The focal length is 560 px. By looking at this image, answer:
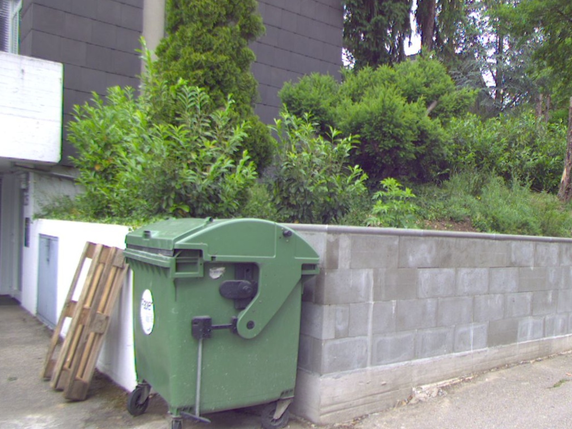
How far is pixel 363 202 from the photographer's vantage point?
7.09 m

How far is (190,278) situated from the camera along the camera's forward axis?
3499 millimetres

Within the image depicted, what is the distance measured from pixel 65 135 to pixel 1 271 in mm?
3777

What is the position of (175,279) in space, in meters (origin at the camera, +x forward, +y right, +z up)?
(3.46, -0.65, -0.38)

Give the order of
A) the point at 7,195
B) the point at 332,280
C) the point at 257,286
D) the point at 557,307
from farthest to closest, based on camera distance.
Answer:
the point at 7,195 → the point at 557,307 → the point at 332,280 → the point at 257,286

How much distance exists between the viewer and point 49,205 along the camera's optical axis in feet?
28.1

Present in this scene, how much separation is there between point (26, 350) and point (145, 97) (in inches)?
114

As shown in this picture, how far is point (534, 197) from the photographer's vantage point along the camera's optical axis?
9.44 m

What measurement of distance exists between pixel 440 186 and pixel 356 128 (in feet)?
8.73

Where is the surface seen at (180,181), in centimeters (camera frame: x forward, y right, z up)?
(498, -88, 27)

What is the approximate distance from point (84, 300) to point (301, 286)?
2.12 metres

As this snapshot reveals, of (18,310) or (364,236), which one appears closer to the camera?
(364,236)

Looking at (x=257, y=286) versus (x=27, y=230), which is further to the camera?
(x=27, y=230)

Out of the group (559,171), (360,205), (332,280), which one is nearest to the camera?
(332,280)

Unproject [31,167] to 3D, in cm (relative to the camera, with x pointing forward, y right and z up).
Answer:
(852, -352, 62)

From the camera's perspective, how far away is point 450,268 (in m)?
4.76

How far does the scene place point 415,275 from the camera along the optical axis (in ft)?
14.8

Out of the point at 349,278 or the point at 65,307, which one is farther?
the point at 65,307

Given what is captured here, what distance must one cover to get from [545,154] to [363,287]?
932 centimetres

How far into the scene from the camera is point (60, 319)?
5.19 meters

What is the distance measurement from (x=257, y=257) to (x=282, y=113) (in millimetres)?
2585

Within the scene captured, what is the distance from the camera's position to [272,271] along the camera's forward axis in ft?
12.0

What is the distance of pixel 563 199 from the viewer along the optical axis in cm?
912
